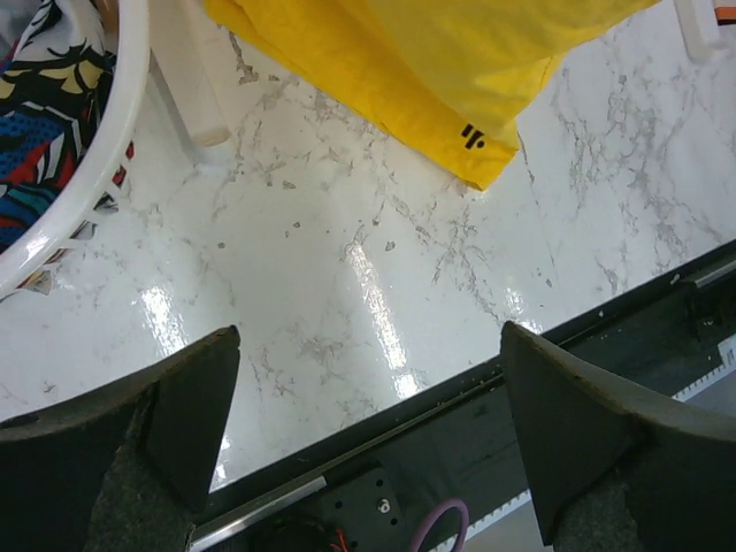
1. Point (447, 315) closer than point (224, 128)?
no
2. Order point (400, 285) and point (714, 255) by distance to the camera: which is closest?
point (400, 285)
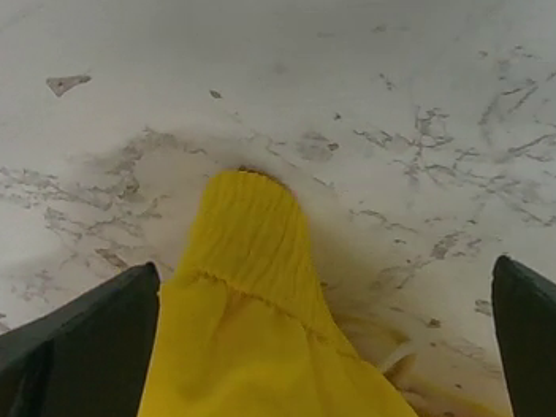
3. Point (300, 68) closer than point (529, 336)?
no
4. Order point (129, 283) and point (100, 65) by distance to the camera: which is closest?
point (129, 283)
